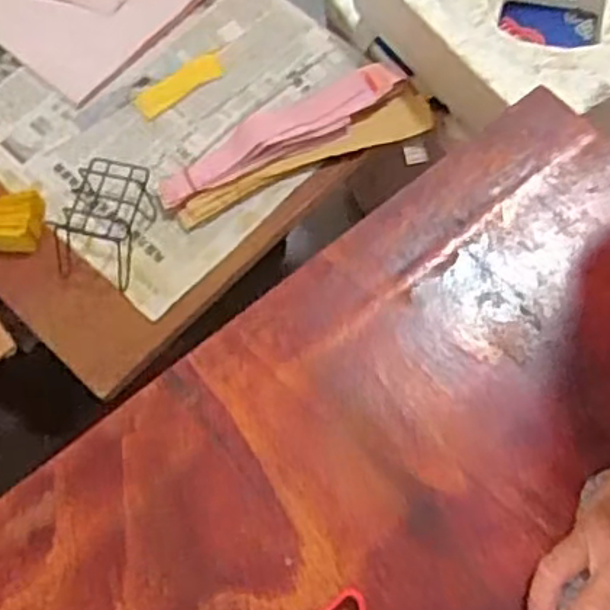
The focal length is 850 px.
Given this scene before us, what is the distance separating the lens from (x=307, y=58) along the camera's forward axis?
0.96 meters

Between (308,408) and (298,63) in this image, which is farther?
(298,63)

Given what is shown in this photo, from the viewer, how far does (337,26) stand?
39.05 inches

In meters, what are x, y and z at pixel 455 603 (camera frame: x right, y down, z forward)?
(0.076, 0.150, 0.425)

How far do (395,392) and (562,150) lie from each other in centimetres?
18.2

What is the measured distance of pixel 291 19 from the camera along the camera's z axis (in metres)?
0.98

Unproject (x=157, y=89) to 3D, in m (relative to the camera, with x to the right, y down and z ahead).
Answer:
(-0.166, -0.244, 0.960)

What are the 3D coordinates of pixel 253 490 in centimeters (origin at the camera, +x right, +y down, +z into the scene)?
(-2.7, 9.8, 45.1)

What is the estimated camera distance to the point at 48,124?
96.0 cm

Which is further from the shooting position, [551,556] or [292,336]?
[292,336]

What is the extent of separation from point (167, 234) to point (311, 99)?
20.9cm

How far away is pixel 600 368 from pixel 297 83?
588mm

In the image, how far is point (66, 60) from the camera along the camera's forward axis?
3.229 feet

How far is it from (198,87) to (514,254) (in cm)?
57.4

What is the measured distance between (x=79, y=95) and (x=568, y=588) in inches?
30.64

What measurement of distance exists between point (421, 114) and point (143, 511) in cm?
58.7

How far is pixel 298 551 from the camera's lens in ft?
1.44

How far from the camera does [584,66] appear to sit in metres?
0.82

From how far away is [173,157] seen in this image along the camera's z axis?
924mm

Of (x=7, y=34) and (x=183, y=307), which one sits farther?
(x=7, y=34)

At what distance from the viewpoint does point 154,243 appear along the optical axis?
35.19 inches

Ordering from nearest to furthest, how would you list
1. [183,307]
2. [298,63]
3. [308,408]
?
[308,408] < [183,307] < [298,63]

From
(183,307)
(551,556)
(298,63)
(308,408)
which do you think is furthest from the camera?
(298,63)
